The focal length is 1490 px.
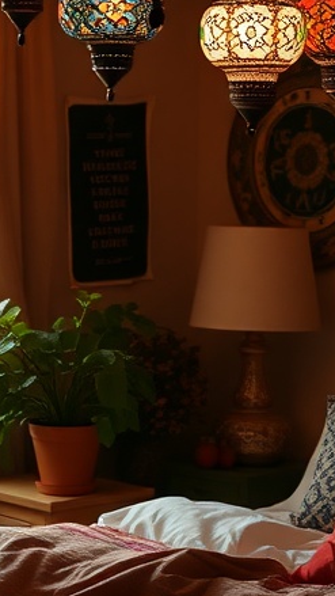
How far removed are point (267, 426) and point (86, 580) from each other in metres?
2.13

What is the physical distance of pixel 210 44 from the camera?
3198 mm

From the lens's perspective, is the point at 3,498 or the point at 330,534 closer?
the point at 330,534

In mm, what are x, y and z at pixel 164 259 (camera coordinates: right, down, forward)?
(-11, -150, 5860)

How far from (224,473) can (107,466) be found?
549mm

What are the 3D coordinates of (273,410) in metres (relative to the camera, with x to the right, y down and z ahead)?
(0.39, 0.41, 5.52)

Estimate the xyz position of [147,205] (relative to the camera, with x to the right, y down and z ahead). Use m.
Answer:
(-0.08, -0.36, 5.72)

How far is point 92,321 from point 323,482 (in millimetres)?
1086

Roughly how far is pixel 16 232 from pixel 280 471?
125 cm

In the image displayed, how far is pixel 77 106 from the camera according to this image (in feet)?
17.9

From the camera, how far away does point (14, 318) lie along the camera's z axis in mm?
4825

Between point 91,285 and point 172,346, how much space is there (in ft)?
1.28

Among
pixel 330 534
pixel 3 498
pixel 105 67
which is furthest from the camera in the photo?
pixel 3 498

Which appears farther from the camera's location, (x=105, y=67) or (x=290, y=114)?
(x=290, y=114)

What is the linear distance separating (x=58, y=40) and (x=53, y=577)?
253 cm

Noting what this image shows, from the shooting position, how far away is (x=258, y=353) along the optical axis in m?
5.46

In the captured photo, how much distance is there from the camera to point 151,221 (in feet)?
19.0

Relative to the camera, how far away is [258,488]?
5238mm

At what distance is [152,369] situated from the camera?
17.6 ft

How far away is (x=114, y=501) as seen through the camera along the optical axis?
4881mm

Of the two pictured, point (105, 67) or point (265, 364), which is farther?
point (265, 364)

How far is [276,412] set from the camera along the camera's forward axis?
5567mm

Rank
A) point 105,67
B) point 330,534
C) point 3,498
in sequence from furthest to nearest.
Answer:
point 3,498 → point 330,534 → point 105,67
